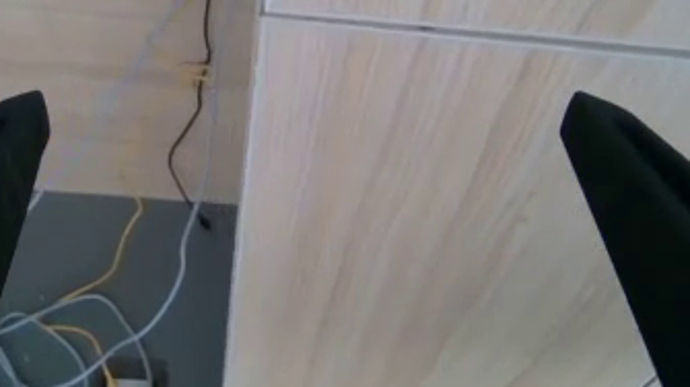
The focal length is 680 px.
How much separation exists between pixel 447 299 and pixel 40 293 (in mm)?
833

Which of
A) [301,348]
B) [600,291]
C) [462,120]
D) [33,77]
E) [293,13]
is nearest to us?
[293,13]

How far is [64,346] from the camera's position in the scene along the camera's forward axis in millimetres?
1146

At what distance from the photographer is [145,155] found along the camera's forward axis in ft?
4.081

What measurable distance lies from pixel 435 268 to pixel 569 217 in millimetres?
116

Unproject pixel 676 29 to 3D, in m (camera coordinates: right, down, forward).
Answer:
(0.187, -0.094, 0.423)

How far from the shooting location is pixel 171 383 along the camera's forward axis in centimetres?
114.0

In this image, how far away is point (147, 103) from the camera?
1.144 metres

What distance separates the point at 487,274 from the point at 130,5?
0.669 metres

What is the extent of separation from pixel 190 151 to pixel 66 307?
343 millimetres

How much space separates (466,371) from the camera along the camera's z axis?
74.0cm

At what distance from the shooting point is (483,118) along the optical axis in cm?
47.5

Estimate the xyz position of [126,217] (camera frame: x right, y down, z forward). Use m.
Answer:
(-0.413, 0.049, 1.298)

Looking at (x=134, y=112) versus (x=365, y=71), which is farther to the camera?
(x=134, y=112)

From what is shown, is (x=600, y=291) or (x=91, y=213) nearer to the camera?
(x=600, y=291)

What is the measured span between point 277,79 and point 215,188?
0.877 metres

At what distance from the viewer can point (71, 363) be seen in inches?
44.66

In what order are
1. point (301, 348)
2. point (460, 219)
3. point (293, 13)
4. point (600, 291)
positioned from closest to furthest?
point (293, 13)
point (460, 219)
point (600, 291)
point (301, 348)

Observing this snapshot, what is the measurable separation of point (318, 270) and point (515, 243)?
163 millimetres

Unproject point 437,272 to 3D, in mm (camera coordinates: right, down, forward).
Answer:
(75, 67, 609)

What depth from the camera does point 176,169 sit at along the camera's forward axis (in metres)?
1.262

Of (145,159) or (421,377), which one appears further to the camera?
(145,159)

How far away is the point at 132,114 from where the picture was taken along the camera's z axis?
3.815 feet
